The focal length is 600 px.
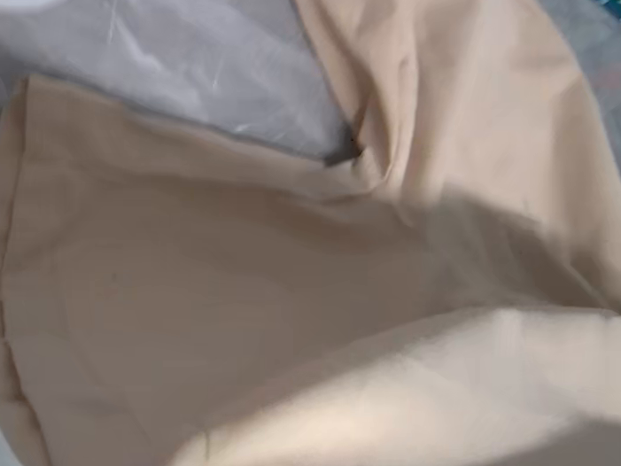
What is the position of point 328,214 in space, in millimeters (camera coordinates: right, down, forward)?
(6, -10, 359)

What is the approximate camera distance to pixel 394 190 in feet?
1.311

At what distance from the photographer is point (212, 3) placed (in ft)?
1.091

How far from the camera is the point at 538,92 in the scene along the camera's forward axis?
529 mm

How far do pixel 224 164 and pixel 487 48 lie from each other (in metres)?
0.249

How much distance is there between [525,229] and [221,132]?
0.255m

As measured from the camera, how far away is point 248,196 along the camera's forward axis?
0.326m

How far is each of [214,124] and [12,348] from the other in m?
0.159

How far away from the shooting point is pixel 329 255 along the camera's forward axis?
0.345 metres

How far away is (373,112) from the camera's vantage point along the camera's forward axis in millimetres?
391

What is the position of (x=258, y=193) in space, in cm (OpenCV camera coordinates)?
(-3.1, -2.1, 33.1)

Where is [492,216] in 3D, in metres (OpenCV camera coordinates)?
(0.117, -0.012, 0.458)

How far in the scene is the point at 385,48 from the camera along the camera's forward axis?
387mm

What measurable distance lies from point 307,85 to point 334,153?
0.142 ft

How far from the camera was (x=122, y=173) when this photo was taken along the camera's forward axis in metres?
0.276

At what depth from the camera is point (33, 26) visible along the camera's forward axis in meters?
0.252
